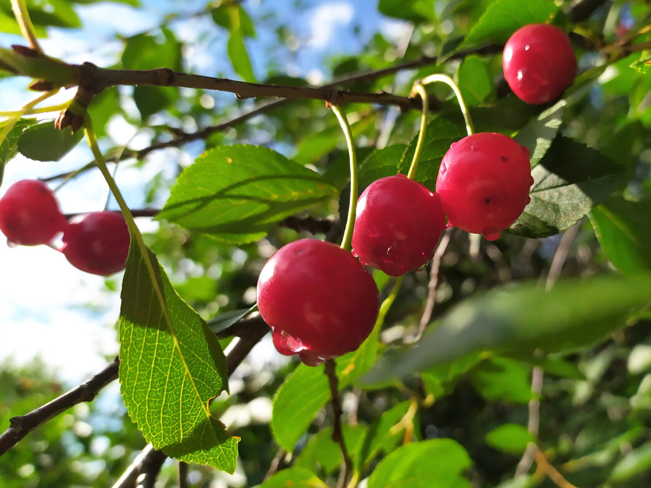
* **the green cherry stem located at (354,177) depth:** 122 mm.
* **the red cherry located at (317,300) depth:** 101 mm.
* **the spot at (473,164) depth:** 112 mm.
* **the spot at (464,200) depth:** 113 mm.
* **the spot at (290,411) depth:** 172 mm.
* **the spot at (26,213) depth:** 162 mm.
